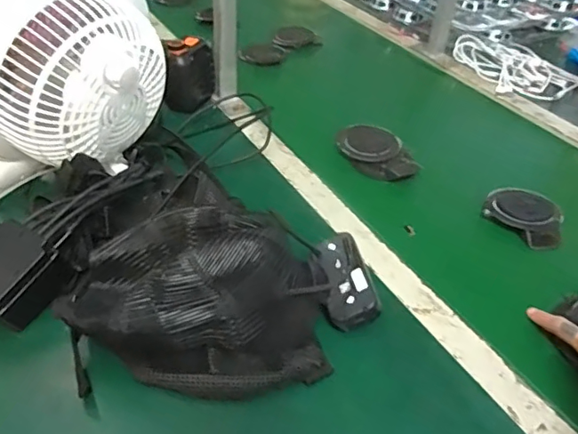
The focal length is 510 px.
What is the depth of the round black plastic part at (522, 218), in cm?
63.6
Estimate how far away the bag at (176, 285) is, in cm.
47.7
